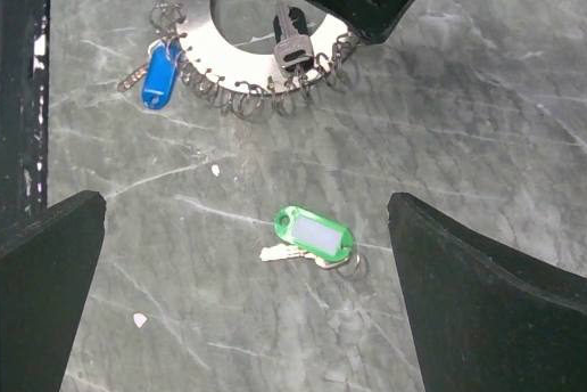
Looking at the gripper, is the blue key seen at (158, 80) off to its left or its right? left
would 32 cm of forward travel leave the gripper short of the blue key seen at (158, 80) nope
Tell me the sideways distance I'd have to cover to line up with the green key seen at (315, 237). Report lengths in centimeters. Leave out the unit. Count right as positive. +3.7
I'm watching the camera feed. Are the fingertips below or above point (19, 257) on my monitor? above
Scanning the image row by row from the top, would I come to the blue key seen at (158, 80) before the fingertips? yep
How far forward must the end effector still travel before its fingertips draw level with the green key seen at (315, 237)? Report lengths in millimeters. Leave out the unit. 62
